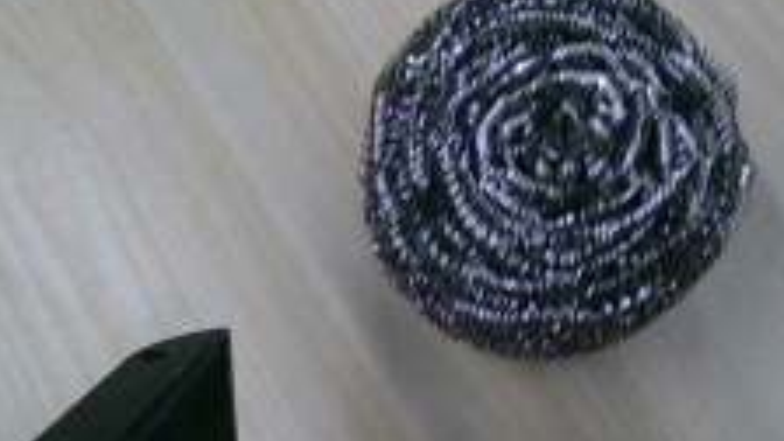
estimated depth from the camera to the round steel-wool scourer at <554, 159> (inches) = 4
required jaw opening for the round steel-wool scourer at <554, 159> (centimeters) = 6
